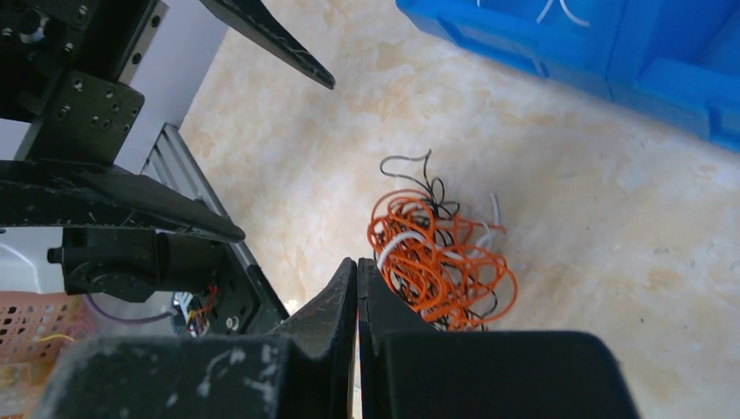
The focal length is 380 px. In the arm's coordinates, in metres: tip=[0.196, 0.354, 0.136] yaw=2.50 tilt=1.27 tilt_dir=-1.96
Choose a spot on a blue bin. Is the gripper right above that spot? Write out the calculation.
Blue bin: pixel (654, 56)
Going straight down, the gripper lands at: (440, 281)
Error right in the image: about 0.109 m
Error up in the image: about 0.085 m
Image right, in the arm's axes = (cos(yaw), sin(yaw)) = (cos(2.50), sin(2.50)) = (-0.801, 0.598)
Image up, in the arm's axes = (-sin(yaw), cos(yaw)) = (-0.598, -0.801)
Move = error right * image right + error up * image up = 0.109 * (-0.801, 0.598) + 0.085 * (-0.598, -0.801) = (-0.138, -0.003) m
Goal = tip + move = (0.196, 0.354) + (-0.138, -0.003) = (0.058, 0.351) m
Distance to move = sqrt((-0.138)^2 + (-0.003)^2) = 0.138 m
Lined up (within 0.02 m)? 0.138 >= 0.02, so no
